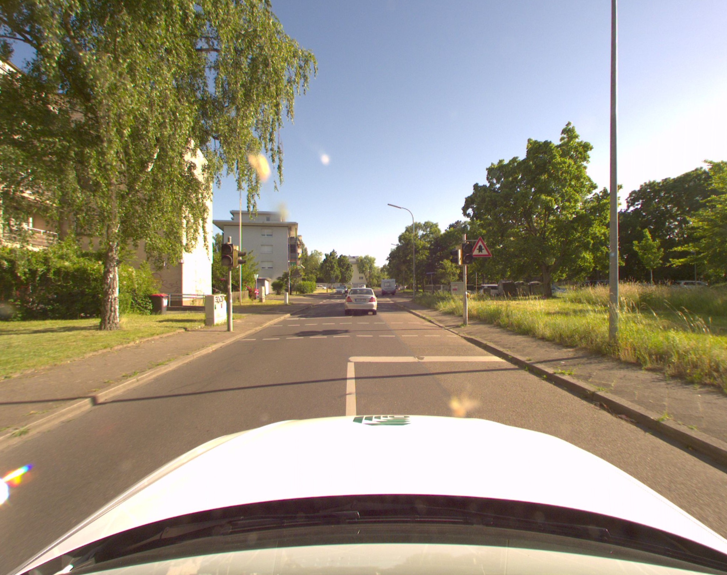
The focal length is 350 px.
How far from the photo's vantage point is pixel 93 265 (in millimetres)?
16740

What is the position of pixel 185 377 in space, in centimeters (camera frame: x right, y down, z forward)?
(-316, 158, 629)

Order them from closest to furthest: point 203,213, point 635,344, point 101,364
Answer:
1. point 635,344
2. point 101,364
3. point 203,213

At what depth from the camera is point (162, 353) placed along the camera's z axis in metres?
8.35

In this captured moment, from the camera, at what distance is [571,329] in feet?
27.4

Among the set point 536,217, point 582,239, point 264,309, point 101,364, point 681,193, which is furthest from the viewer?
point 681,193

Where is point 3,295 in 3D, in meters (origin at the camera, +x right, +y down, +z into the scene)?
(-14.32, 0.31, 14.37)

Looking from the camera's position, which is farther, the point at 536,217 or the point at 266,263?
the point at 266,263

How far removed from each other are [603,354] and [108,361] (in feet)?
33.0

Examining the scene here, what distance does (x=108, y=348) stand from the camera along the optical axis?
26.9ft

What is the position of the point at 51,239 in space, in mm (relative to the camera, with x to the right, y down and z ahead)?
(-8056, -1239, 9271)

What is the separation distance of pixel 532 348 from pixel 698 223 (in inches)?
607

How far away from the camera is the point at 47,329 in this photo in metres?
11.3

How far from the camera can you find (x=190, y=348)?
8910mm

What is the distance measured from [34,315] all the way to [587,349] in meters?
19.4

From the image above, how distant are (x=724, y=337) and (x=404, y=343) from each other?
6941 mm

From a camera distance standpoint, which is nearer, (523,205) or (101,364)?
(101,364)

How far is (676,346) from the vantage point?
5887 mm

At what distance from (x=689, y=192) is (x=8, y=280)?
63.2 m

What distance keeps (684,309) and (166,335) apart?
18.8m

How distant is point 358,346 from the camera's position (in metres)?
8.58

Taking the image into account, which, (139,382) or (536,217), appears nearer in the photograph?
(139,382)

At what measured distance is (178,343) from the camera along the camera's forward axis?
9.60m
